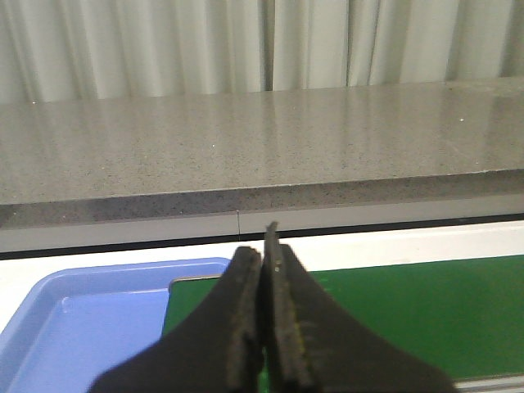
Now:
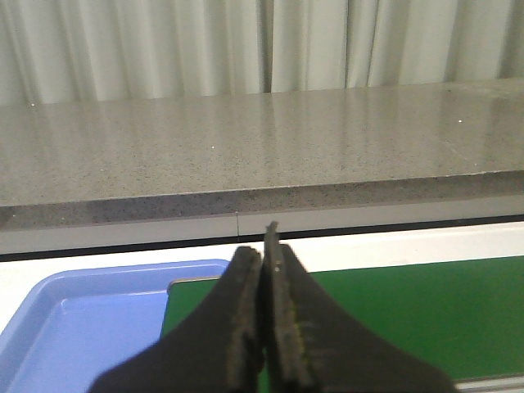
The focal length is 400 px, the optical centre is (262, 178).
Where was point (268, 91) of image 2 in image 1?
[269, 89]
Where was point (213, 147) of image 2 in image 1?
[214, 146]
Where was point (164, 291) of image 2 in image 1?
[164, 289]
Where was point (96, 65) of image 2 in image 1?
[96, 64]
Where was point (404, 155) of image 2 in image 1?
[405, 153]
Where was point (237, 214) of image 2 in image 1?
[237, 212]
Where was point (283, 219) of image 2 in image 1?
[284, 217]
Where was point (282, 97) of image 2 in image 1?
[282, 95]
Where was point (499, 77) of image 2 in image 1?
[500, 75]
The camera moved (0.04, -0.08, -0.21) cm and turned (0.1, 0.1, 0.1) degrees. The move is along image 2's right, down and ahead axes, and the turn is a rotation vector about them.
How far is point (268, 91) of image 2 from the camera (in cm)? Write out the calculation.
Same point in image 1: (269, 89)
Lens distortion: small
Without the rotation = (269, 89) rotated by (-0.1, -0.1, -0.1) degrees = (268, 90)
Parallax in y = 90 − 91 = -1 px, too small to triangulate
Estimated depth ≈ 123.8 cm
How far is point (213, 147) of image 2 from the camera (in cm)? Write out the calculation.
Same point in image 1: (214, 146)
Lens distortion: small
Without the rotation = (214, 146) rotated by (-0.1, -0.1, -0.1) degrees = (213, 147)
Parallax in x = 213 − 213 = 0 px, too small to triangulate
Estimated depth ≈ 77.1 cm
